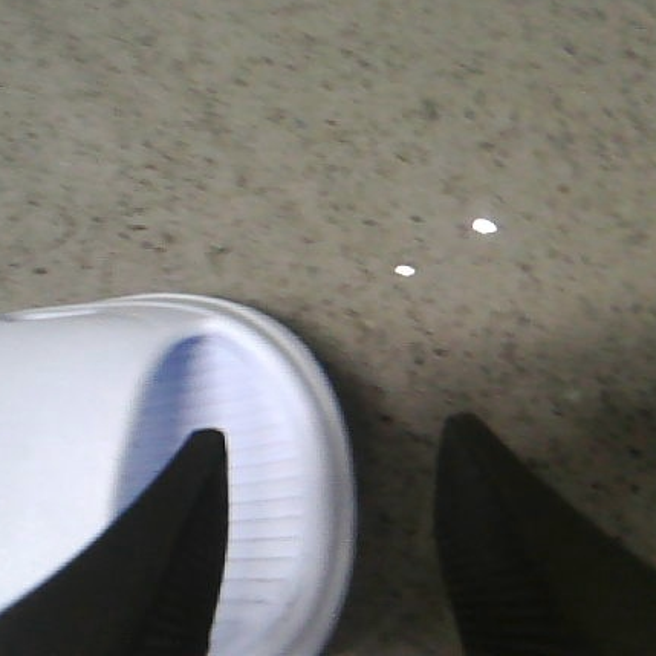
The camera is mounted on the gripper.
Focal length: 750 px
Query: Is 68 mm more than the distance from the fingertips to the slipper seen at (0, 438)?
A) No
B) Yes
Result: A
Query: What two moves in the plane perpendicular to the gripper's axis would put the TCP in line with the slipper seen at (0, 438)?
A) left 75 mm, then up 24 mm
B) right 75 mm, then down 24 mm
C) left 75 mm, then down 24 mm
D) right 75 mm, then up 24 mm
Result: C
